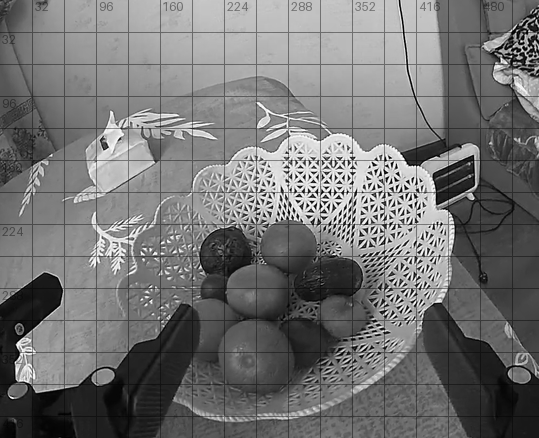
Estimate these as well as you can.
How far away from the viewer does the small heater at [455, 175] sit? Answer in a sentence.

The camera is separated from the small heater at [455, 175] by 1176 mm.

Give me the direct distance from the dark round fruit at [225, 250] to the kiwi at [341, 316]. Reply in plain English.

Straight-line distance, the dark round fruit at [225, 250] to the kiwi at [341, 316]: 103 mm.

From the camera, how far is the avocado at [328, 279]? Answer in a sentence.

The estimated depth of the avocado at [328, 279] from the camera is 186 mm.

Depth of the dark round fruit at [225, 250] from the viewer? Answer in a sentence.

In camera coordinates, the dark round fruit at [225, 250] has a depth of 244 mm.

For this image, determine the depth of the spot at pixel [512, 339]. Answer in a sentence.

From the look of it, the spot at pixel [512, 339] is 155 mm from the camera.

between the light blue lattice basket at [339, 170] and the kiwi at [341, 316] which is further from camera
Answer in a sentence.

Of the light blue lattice basket at [339, 170] and the kiwi at [341, 316], the camera is farther from the light blue lattice basket.

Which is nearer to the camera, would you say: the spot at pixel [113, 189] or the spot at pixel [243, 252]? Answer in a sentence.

Of the spot at pixel [113, 189] and the spot at pixel [243, 252], nearest the camera position is the spot at pixel [243, 252].

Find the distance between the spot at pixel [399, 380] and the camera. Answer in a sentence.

Measured from the camera, the spot at pixel [399, 380] is 152 mm away.

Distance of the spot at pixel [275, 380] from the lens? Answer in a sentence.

The depth of the spot at pixel [275, 380] is 148 mm.

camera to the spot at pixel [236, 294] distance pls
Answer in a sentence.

Measured from the camera, the spot at pixel [236, 294] is 202 mm away.

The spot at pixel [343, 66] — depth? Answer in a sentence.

The distance from the camera to the spot at pixel [343, 66] is 1229 mm.

